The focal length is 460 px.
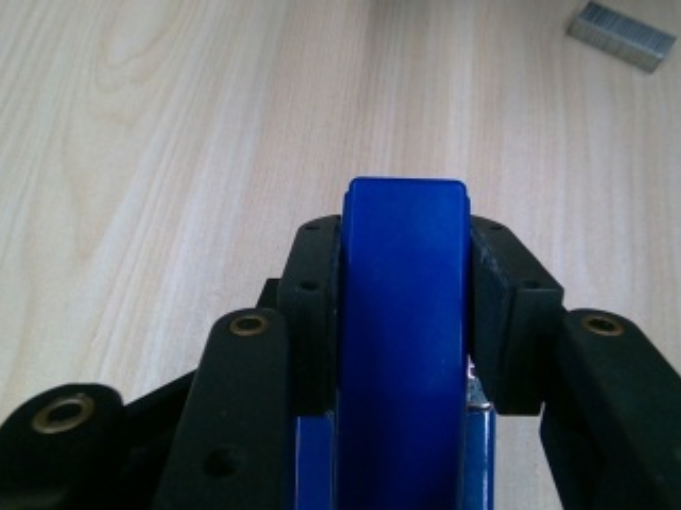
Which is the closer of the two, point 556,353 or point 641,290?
point 556,353

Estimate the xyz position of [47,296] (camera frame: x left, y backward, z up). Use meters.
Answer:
(0.102, -0.167, -0.015)

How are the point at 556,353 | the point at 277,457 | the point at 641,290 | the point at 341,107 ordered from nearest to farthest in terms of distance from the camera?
the point at 277,457, the point at 556,353, the point at 641,290, the point at 341,107

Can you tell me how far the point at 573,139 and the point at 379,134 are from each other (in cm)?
7.1

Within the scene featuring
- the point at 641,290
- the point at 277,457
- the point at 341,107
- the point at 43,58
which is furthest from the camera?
the point at 43,58

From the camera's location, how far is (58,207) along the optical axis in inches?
7.07

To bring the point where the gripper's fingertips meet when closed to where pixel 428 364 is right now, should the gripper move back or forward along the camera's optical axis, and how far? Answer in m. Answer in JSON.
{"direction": "back", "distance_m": 0.028}

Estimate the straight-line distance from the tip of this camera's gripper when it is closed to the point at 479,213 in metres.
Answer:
0.059

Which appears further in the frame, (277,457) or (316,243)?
(316,243)

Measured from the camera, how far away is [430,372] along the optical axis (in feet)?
0.272

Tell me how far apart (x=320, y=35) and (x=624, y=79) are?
4.84 inches

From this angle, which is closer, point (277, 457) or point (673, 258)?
point (277, 457)

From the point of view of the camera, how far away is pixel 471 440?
104mm

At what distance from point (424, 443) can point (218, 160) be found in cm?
13.4

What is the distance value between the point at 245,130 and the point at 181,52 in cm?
5.2

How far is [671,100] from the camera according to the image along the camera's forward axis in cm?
16.5

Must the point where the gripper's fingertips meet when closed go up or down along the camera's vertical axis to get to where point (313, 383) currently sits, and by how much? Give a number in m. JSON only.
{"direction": "down", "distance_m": 0.020}

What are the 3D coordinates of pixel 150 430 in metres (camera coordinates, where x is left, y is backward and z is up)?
(0.027, -0.068, -0.025)

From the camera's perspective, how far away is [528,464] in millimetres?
130

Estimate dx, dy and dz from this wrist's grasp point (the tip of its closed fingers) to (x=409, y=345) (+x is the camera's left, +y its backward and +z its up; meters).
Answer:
(0.004, 0.027, -0.015)

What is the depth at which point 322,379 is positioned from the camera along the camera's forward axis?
7.8 centimetres

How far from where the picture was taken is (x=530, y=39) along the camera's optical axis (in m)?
0.182

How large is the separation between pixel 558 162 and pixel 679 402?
0.125 m

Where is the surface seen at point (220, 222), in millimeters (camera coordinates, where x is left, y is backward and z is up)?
(43, -169, 12)

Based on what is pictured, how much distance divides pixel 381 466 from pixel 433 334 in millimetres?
25

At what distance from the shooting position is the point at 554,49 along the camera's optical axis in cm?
17.9

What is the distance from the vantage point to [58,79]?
20.2 centimetres
